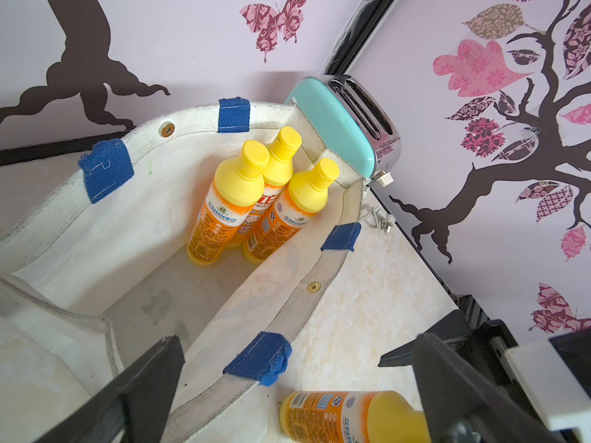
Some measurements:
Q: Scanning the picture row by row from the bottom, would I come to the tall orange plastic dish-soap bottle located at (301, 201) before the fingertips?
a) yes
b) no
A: b) no
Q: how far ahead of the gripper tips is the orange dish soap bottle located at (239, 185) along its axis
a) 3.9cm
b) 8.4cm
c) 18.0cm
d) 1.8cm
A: c) 18.0cm
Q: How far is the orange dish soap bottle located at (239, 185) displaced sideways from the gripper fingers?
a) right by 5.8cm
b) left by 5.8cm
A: b) left by 5.8cm
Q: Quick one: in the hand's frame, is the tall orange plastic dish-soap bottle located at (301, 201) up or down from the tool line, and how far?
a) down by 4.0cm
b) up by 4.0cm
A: a) down by 4.0cm
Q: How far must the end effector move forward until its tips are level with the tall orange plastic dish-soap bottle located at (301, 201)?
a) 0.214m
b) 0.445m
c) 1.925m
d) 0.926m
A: a) 0.214m
